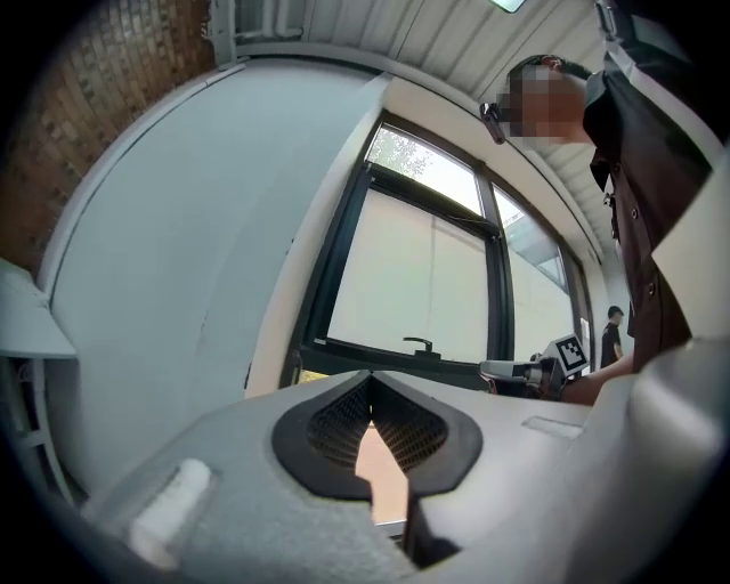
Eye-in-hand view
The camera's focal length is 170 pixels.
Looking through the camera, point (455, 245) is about 875 millimetres away.
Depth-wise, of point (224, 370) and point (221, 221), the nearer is point (224, 370).
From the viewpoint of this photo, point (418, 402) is 66 millimetres away.
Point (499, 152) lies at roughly 1080 millimetres from the camera.
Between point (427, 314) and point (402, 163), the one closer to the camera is point (427, 314).
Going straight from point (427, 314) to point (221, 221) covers 740 millimetres.
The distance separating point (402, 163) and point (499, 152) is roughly 1053 millimetres.
